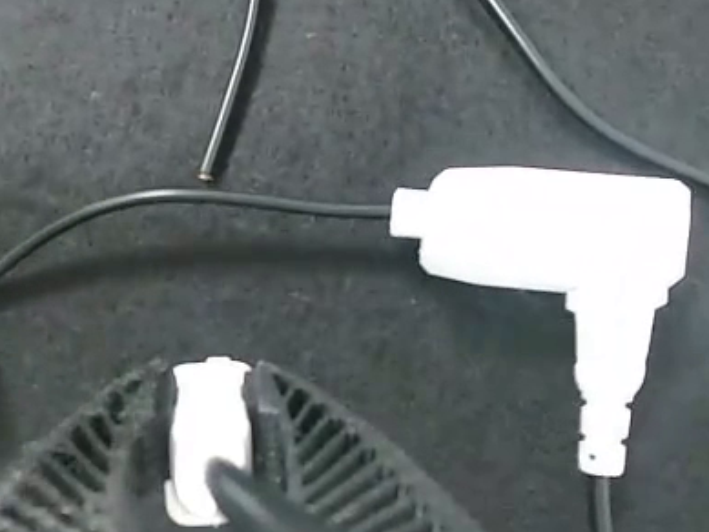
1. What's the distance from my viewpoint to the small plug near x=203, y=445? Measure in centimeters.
~11.8 cm.
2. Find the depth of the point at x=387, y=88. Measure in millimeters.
~200 mm.
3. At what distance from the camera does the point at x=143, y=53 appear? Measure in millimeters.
~200 mm.
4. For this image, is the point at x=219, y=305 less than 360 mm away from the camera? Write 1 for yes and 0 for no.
1
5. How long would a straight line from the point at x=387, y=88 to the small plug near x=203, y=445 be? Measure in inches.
~4.3 in.
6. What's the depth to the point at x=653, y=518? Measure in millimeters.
~178 mm.
